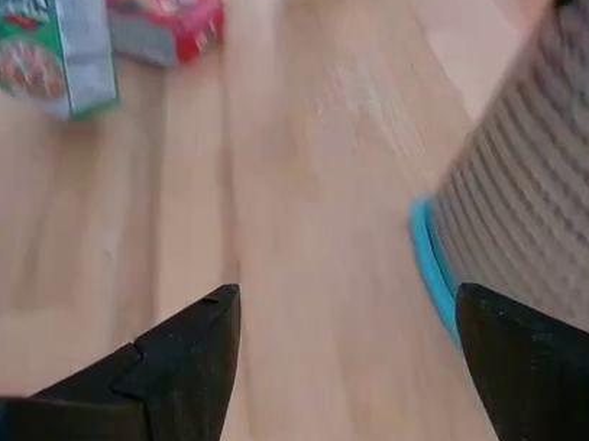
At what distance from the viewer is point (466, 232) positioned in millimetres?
239

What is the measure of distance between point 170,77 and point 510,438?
36.5cm

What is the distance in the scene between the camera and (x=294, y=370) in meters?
0.237

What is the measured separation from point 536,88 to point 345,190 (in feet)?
0.480

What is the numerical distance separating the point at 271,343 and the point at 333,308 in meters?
0.040

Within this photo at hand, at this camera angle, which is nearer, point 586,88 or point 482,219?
point 586,88

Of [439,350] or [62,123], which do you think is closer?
[439,350]

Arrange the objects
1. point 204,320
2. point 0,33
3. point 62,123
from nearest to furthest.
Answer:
point 204,320 → point 0,33 → point 62,123

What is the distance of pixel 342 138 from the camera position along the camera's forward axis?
1.130 feet

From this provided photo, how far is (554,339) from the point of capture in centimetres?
7.4

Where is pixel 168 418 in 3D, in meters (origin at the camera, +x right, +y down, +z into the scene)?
(-0.018, 0.028, 0.065)

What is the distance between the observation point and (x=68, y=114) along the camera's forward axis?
0.974ft

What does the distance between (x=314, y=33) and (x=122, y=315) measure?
306 mm

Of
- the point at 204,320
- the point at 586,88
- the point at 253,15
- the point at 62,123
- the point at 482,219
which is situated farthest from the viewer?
the point at 253,15

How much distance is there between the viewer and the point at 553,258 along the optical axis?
18.8 centimetres

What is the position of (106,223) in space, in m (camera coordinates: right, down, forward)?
(-0.116, 0.002, 0.289)

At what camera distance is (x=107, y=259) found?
273 mm

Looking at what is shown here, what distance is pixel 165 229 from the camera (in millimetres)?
288

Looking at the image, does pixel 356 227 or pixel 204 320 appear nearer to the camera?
pixel 204 320

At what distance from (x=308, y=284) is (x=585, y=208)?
14.5cm

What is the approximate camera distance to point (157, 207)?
29.9cm

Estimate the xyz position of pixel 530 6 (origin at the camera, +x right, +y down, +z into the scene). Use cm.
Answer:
(24.4, -22.1, 47.8)

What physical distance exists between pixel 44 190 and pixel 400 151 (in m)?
0.243
